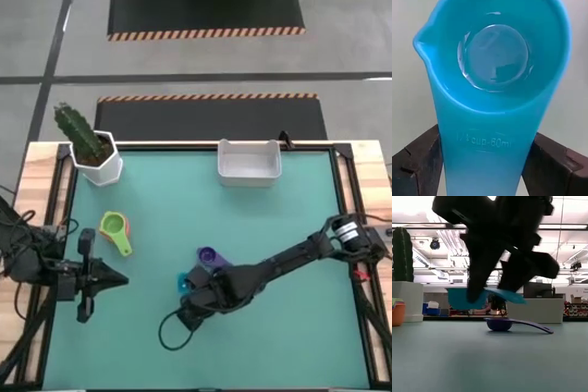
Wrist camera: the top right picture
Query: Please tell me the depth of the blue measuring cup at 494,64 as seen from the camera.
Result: 10.1 cm.
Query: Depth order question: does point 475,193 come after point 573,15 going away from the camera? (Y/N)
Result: N.
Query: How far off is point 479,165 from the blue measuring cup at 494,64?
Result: 4.9 cm.
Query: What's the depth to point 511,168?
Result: 8.9 cm.
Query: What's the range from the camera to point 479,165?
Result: 8.8 cm.
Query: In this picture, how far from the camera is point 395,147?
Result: 16.1 cm.
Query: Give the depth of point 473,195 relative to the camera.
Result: 10.0 cm.
